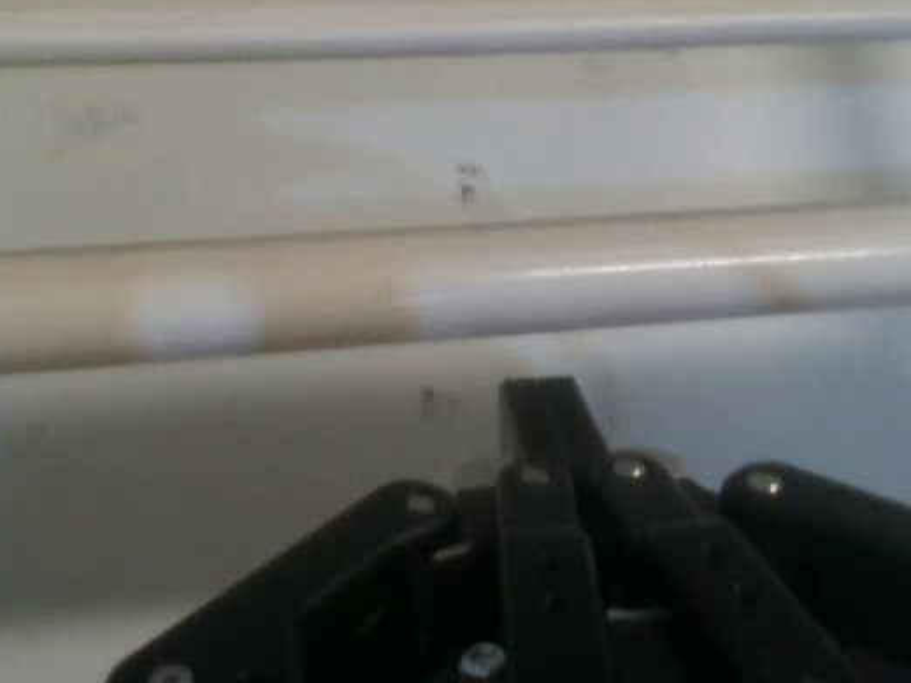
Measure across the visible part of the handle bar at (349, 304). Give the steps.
Actual size ≈ 1.8 cm
Endpoints: (344, 237), (352, 344)
Apparent size = √((352 − 344)² + (344 − 237)²) = 107 px
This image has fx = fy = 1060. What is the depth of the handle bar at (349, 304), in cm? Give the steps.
Distance = focal length × actual size / apparent size = 1060 × 1.8 / 107 = 17.8 cm
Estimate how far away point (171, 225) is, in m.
0.33
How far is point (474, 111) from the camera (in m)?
0.37
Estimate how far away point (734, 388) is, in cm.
32.7
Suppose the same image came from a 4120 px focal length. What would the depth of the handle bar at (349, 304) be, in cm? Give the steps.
Distance = focal length × actual size / apparent size = 4120 × 1.8 / 107 = 69.3 cm
